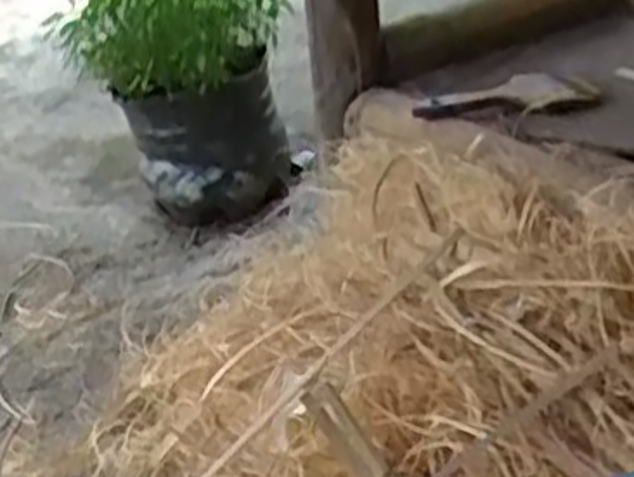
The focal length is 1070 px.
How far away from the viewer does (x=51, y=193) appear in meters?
1.758

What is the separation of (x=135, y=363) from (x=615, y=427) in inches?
22.41

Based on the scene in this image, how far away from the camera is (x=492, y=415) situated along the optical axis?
82.4 cm

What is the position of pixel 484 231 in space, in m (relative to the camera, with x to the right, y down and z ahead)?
(0.149, -0.006, 0.967)

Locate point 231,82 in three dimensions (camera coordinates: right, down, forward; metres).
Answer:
(-0.111, -0.202, 1.389)

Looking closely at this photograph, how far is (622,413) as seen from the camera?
0.763 metres

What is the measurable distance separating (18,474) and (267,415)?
0.299 metres

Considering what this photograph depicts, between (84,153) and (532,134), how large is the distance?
3.146 ft

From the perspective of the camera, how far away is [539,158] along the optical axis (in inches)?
45.29

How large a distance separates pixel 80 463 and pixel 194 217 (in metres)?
0.568

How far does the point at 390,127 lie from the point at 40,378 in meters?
0.497

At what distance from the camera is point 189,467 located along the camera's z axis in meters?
0.994

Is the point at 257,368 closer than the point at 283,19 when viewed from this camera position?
Yes

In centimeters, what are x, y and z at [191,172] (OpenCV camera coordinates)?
(-17.6, -9.2, 149.6)

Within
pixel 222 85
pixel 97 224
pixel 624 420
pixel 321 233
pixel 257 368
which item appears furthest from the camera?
pixel 97 224

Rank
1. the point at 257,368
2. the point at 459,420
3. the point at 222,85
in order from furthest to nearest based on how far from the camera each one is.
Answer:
the point at 222,85
the point at 257,368
the point at 459,420

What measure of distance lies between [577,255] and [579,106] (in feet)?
1.282

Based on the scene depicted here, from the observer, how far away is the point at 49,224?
167.6 cm

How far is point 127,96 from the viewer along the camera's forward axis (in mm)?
1439

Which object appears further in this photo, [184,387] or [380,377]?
[184,387]

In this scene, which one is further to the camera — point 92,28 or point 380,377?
point 92,28

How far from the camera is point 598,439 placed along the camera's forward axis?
758 millimetres

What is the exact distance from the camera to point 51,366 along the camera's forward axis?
4.021 feet
